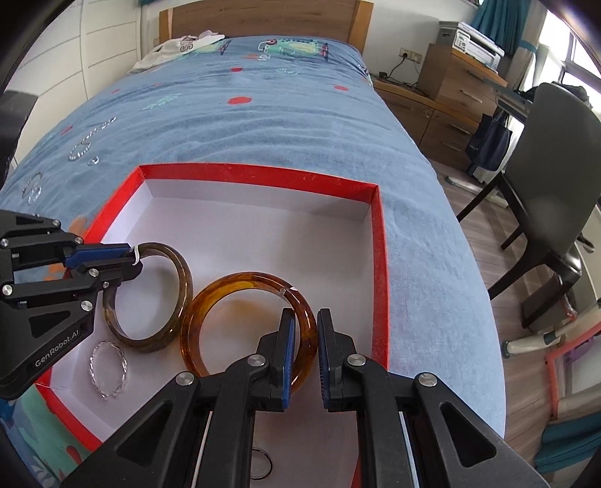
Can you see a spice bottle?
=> No.
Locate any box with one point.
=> 263,175
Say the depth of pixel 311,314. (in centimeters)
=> 11.6 cm.
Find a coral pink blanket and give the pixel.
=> Not in the image.
